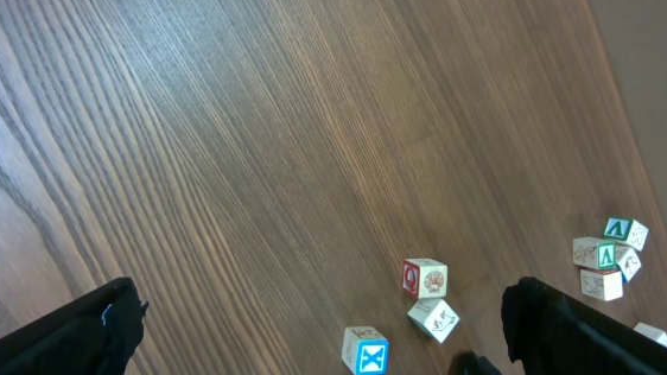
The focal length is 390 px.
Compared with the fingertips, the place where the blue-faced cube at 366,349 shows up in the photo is lower.
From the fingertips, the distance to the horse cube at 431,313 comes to 29cm.
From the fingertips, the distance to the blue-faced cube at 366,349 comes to 27cm.
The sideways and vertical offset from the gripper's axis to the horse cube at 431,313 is 10cm right and 21cm down.
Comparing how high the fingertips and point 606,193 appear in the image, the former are lower.
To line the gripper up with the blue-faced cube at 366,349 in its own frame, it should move 3cm right and 22cm down.
